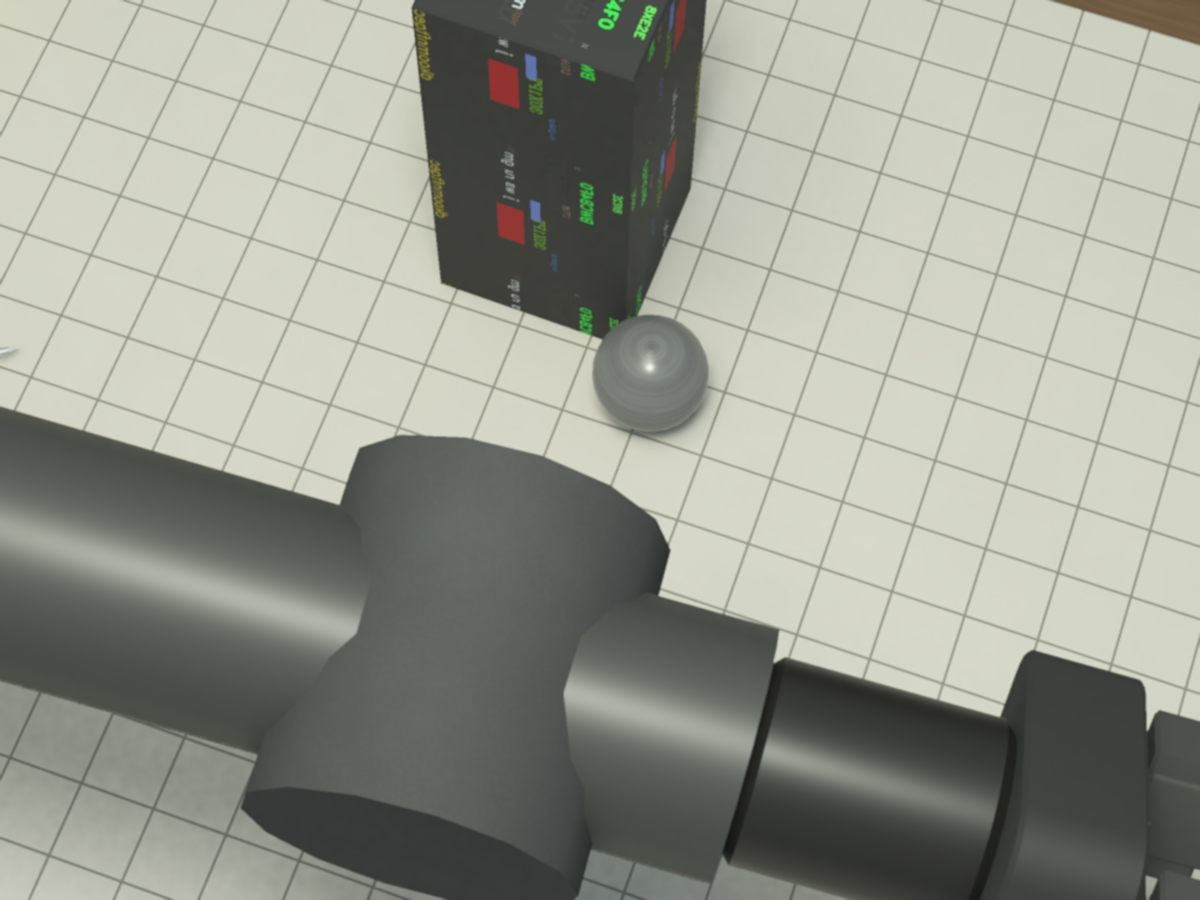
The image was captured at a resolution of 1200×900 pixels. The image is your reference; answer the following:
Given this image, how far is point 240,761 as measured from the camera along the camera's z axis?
82.9 centimetres

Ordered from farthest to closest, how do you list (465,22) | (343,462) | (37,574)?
(343,462) > (465,22) > (37,574)

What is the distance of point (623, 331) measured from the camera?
2.796 ft

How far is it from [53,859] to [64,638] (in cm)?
26.3

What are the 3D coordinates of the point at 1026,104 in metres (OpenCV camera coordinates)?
(0.156, -0.126, 0.930)

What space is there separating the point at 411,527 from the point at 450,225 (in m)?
0.29

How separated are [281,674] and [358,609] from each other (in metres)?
0.02

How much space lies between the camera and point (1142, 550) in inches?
33.89

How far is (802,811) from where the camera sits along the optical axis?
576 mm

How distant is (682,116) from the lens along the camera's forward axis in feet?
2.74

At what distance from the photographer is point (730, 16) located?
94.4 cm

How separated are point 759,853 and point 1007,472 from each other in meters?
0.32

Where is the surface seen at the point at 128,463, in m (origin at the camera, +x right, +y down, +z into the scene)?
(-0.109, 0.003, 0.587)

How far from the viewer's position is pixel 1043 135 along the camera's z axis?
3.033 feet

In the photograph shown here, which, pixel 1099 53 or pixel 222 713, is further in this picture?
pixel 1099 53

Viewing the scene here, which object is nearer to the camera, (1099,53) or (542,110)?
(542,110)

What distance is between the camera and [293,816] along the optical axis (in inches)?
23.07
